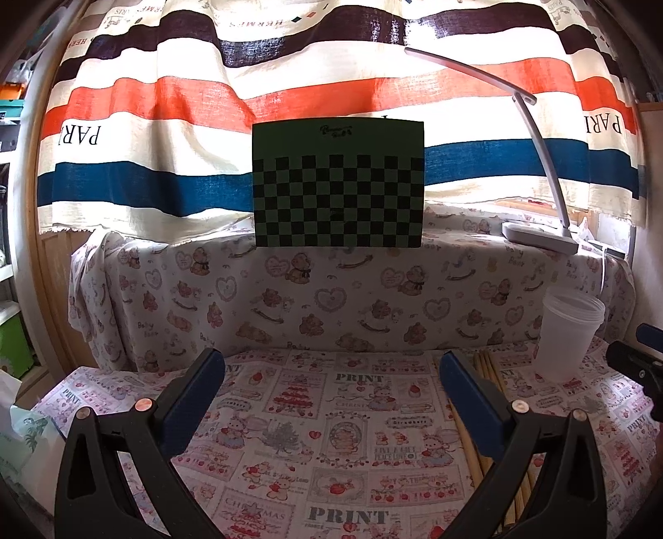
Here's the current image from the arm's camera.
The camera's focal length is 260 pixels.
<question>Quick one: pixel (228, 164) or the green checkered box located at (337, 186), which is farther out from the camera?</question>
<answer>Of the green checkered box located at (337, 186) and pixel (228, 164), the one sitting further away is pixel (228, 164).</answer>
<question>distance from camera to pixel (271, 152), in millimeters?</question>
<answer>The z-distance from the camera to pixel (271, 152) is 226 mm.</answer>
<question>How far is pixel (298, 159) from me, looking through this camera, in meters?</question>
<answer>Along the camera's viewing axis, pixel (298, 159) is 0.227 m out.</answer>
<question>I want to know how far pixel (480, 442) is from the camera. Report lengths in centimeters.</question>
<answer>Pixel (480, 442) sits 6.3 cm from the camera.</answer>
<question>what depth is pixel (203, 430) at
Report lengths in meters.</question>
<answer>The estimated depth of pixel (203, 430) from the camera is 0.183 m.</answer>
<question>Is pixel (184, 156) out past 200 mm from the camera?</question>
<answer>Yes.</answer>
